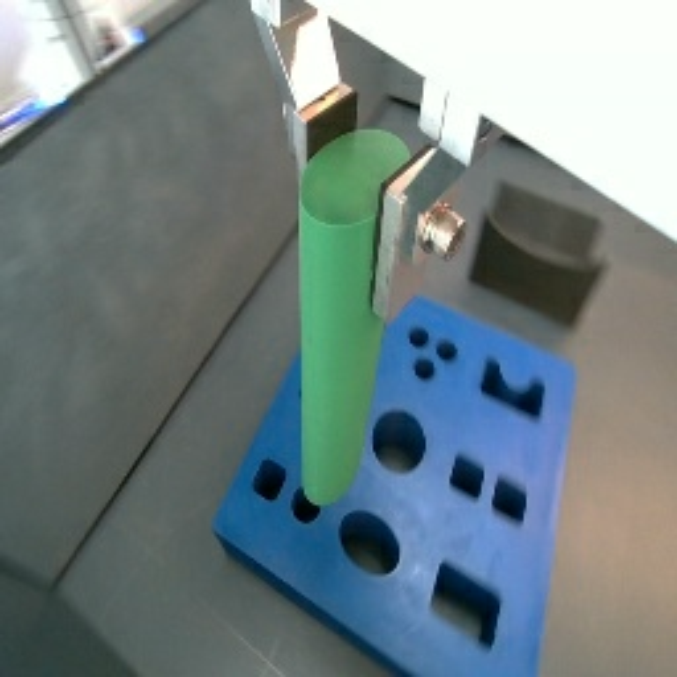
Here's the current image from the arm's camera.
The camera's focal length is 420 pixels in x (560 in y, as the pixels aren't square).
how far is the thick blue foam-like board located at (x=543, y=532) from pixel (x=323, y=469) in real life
About 187 mm, straight-line.
